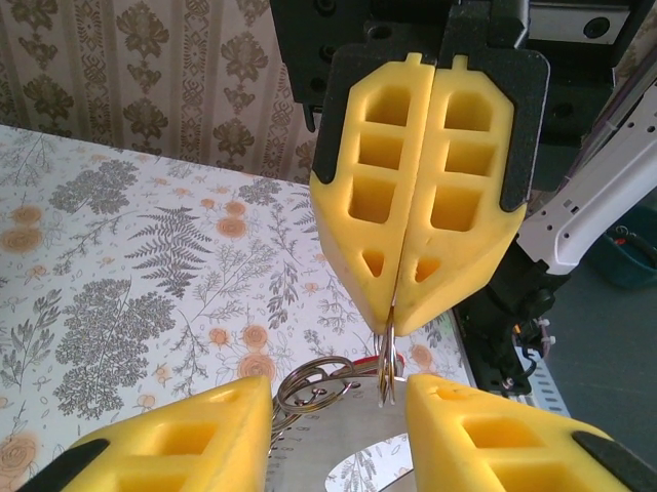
From the viewpoint of this photo, the worktop at pixel x=122, y=256 is 470 millimeters away.
The estimated depth of point x=564, y=327 from the camera is 594 millimeters.
The image puts point x=300, y=301 at a depth of 496 millimeters.
Of the pair point x=514, y=140 and point x=139, y=346, the one farther out is point x=139, y=346.
The camera sees point x=491, y=239 at a depth of 88 millimeters.
Point x=202, y=257 sits 502 millimeters from the camera.
